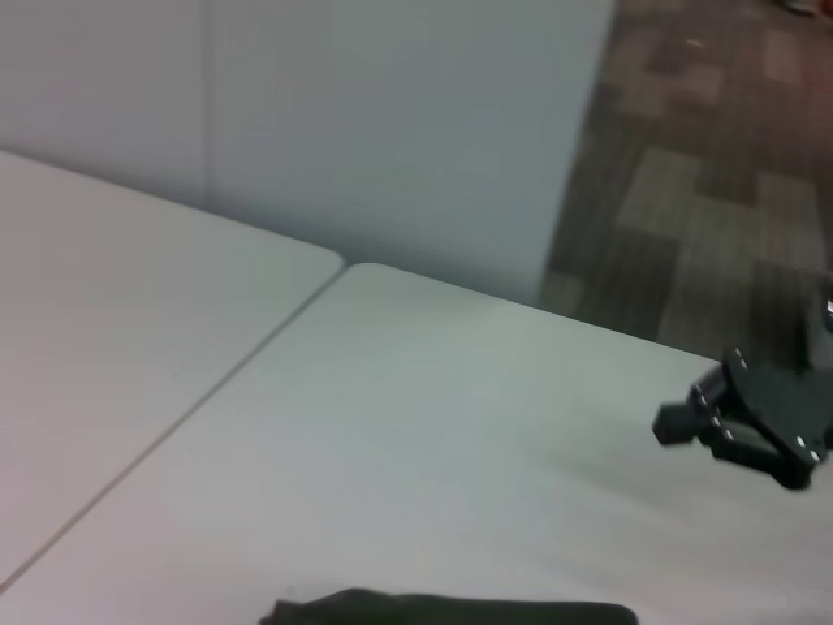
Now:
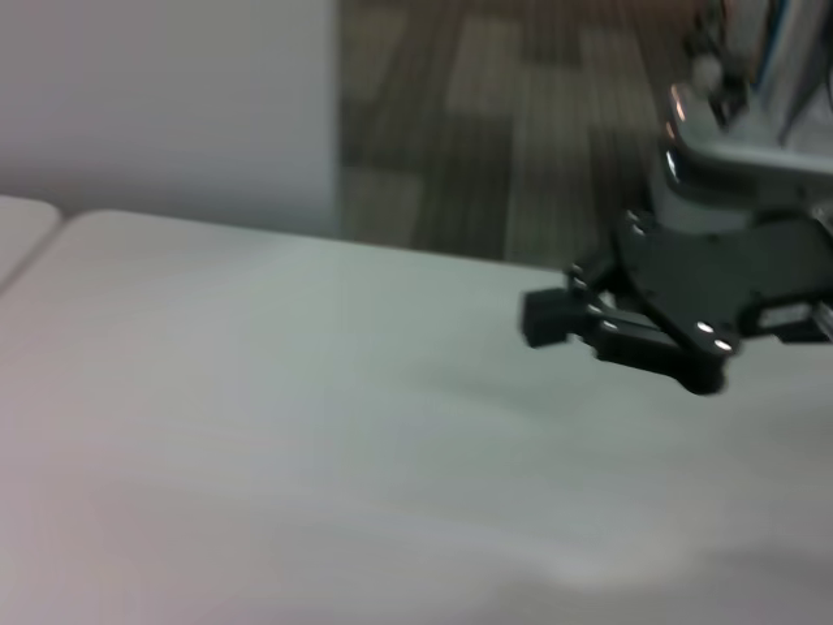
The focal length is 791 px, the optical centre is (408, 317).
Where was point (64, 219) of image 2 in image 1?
[347, 265]
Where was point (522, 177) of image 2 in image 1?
[680, 297]
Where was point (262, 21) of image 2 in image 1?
[519, 147]
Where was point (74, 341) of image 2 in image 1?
[356, 345]
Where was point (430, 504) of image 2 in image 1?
[596, 497]
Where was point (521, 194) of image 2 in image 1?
[677, 312]
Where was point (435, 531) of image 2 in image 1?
[599, 514]
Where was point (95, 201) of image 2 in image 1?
[365, 254]
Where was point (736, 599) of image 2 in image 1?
[815, 604]
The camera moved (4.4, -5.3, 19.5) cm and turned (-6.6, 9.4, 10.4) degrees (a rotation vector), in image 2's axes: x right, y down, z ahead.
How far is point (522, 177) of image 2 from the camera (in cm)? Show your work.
Same point in image 1: (680, 297)
Lens distortion: small
Corrected for the turn = (680, 297) rotated by (6.6, -9.4, -10.4) degrees = (529, 172)
Shift in x = 529 - 522 = 7 px, too small to triangulate
Depth ≈ 220.6 cm
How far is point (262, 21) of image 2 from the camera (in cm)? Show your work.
Same point in image 1: (519, 147)
Lens distortion: small
Corrected for the turn = (519, 147) rotated by (6.6, -9.4, -10.4) degrees = (349, 44)
Shift in x = 349 - 262 = 87 px
Pixels from centre = 349 - 408 = -59 px
Depth = (focal length * move right - pixels from centre * move ahead) / shift = (791 * 4.4 - (-59) * 19.5) / 87 = (3480.4 - (-1150.5)) / 87 = 4630.9 / 87 = 53.2 cm
